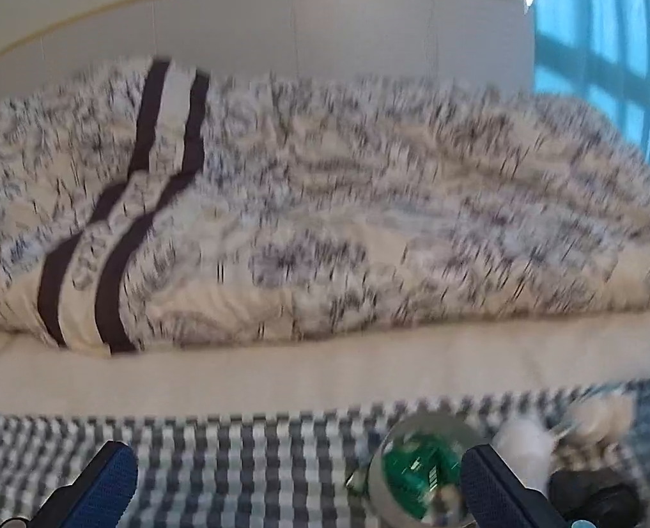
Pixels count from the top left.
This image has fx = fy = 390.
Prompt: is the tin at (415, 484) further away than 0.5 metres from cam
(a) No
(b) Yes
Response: a

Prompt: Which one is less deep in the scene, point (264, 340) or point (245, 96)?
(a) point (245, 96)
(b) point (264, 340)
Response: b

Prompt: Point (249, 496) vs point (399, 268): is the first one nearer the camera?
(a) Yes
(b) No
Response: a

